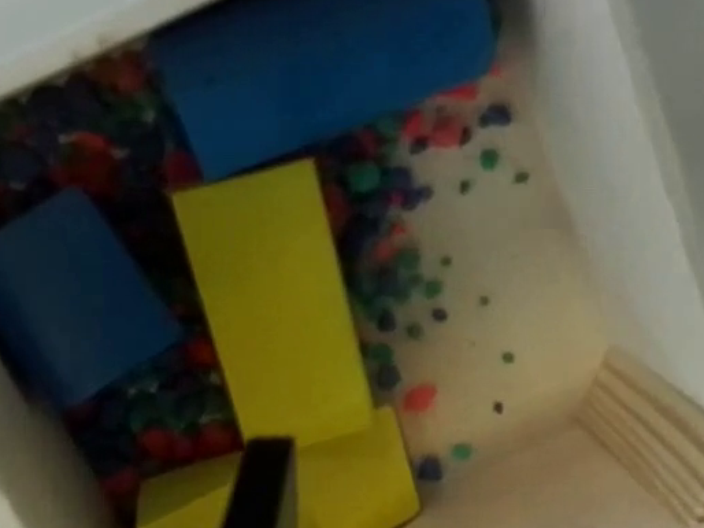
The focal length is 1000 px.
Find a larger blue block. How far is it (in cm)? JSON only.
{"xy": [344, 40], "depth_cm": 18.1}
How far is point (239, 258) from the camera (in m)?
0.20
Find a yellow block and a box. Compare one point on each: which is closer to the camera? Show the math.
Yellow block: pixel (252, 222), depth ~ 19.8 cm
Box: pixel (593, 408), depth ~ 23.6 cm
Compare the depths: 19.8 < 23.6
Answer: yellow block
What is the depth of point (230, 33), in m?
0.18
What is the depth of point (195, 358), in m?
0.22
